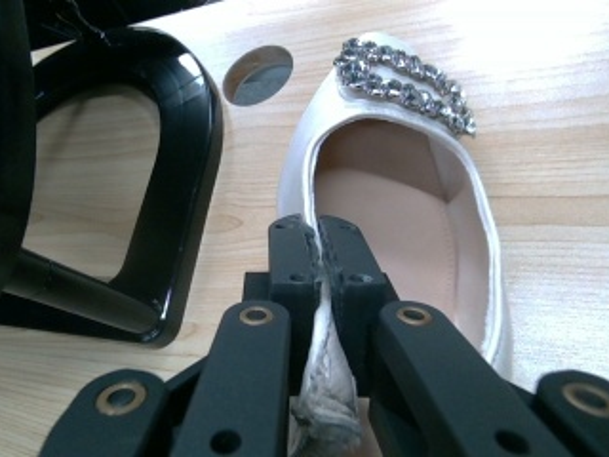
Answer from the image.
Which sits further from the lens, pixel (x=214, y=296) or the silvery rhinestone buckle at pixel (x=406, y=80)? Pixel (x=214, y=296)
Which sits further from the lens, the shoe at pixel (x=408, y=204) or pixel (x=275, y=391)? The shoe at pixel (x=408, y=204)
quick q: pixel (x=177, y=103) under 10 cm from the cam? No
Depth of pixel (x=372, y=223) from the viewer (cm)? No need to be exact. Roughly 19 cm
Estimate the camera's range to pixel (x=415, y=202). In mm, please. Roughly 184 mm
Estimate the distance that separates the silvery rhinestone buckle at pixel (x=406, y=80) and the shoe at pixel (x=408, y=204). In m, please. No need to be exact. Roughly 0.05 m
